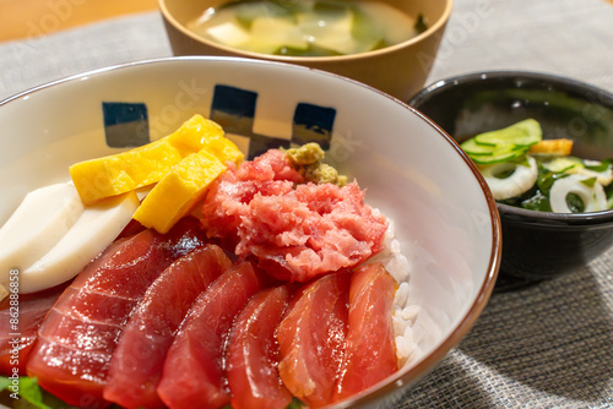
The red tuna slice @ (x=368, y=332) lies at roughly 30.1 centimetres from the camera.
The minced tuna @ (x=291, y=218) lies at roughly 32.4 centimetres from the camera.
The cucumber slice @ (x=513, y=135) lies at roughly 41.8 centimetres from the camera.
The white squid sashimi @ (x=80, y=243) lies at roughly 32.2 centimetres from the camera.
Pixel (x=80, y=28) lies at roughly 56.0 centimetres from the camera.
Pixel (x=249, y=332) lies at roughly 29.3 centimetres from the camera.
